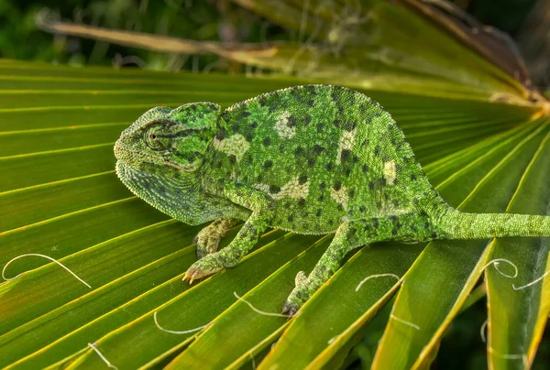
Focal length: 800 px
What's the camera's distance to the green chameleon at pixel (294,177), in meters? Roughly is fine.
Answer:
The depth is 0.30 m.
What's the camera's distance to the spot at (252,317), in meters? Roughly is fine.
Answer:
The depth is 0.24 m.
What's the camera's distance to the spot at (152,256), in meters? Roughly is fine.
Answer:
The depth is 0.27 m.
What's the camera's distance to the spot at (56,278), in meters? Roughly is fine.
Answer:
The depth is 0.26 m.
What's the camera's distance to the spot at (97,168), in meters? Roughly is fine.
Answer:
The depth is 0.30 m.
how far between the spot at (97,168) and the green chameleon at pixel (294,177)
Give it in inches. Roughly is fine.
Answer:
approx 3 in
